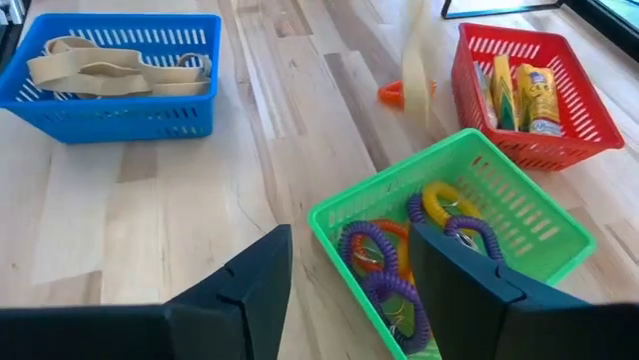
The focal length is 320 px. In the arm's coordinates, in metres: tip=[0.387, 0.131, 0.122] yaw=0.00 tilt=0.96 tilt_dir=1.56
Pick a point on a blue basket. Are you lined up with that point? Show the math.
Blue basket: at (121, 115)
Spot straight below the gripper: (338, 319)
Gap right in the picture: about -0.168 m
Gap up in the picture: about 0.136 m
Picture right, in the arm's axes = (cos(yaw), sin(yaw)) = (cos(0.00), sin(0.00)) = (1.000, 0.000)
Picture up, in the arm's axes = (-sin(yaw), cos(yaw)) = (0.000, 1.000)
Move = gap right * picture right + gap up * picture up = -0.168 * (1.000, 0.000) + 0.136 * (0.000, 1.000) = (-0.168, 0.136) m
Goal = tip + move = (0.387, 0.131) + (-0.168, 0.136) = (0.219, 0.267) m
Distance to move = sqrt((-0.168)^2 + 0.136^2) = 0.216 m
Lined up (within 0.02 m)? 0.216 >= 0.02, so no
